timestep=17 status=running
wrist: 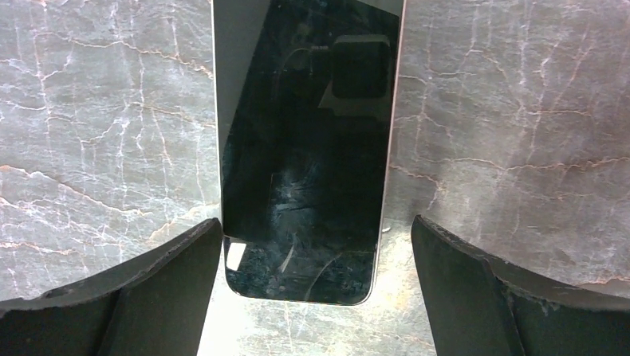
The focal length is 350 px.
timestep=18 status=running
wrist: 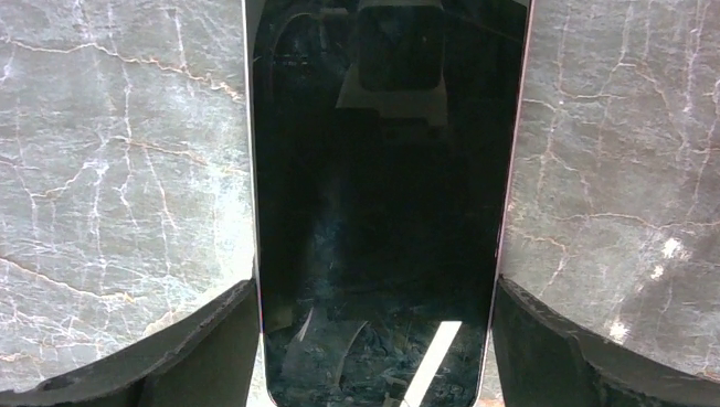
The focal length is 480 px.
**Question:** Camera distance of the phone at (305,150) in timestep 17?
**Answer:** Depth: 14 centimetres.

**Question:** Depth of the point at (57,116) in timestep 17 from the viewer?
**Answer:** Estimated at 16 centimetres.

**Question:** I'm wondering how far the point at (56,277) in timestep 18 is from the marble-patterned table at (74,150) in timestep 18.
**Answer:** Somewhere around 4 centimetres.

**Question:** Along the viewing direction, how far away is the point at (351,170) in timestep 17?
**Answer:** Roughly 14 centimetres.

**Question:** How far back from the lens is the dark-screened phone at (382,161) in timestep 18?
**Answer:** Its depth is about 13 centimetres.

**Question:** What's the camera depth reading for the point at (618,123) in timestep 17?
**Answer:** The depth is 13 centimetres.

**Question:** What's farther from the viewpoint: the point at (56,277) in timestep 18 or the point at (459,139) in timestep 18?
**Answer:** The point at (56,277) in timestep 18 is deeper.

